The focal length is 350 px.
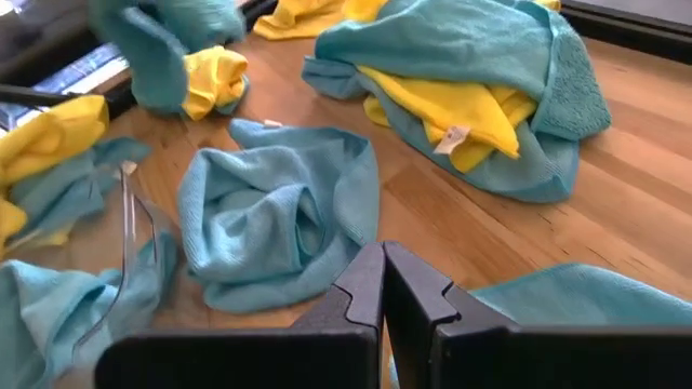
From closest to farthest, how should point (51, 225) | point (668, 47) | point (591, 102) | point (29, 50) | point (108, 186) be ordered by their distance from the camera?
1. point (591, 102)
2. point (668, 47)
3. point (51, 225)
4. point (108, 186)
5. point (29, 50)

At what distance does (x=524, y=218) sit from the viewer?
0.902 feet

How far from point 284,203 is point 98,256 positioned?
26.2 centimetres

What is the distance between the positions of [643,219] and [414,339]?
0.863 ft

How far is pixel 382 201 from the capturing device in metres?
0.326

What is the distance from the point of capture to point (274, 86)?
50.2 cm

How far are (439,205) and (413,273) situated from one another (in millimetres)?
234

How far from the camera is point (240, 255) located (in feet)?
0.971

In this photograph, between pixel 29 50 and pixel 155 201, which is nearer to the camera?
pixel 155 201

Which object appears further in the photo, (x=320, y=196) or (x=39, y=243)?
(x=39, y=243)

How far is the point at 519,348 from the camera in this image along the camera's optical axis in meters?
0.035

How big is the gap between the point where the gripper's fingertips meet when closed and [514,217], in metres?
0.206

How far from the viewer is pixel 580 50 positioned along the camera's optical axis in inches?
12.09

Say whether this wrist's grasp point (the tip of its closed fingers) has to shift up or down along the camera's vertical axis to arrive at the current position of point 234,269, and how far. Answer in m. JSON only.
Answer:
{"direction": "down", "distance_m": 0.044}

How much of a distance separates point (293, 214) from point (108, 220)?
291 millimetres

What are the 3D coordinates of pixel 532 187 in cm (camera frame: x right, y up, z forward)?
(13.7, 0.6, 26.8)

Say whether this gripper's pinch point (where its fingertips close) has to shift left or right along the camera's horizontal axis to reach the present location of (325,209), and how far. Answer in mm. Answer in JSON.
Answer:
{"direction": "left", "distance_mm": 35}

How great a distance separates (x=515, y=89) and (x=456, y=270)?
0.162 m

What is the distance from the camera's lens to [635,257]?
0.236 meters

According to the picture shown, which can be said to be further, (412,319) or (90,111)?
(90,111)

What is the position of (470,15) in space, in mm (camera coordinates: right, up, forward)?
(118, 179, 349)

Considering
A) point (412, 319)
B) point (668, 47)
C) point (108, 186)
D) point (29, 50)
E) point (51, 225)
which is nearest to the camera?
point (412, 319)

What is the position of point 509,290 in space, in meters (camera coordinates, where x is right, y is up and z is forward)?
(0.108, -0.066, 0.241)

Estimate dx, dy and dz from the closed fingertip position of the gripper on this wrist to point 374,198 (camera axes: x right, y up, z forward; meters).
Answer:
(0.009, 0.016, 0.205)

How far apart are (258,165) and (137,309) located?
0.171 m

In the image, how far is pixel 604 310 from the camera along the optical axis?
0.707 feet

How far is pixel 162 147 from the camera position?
0.499 m
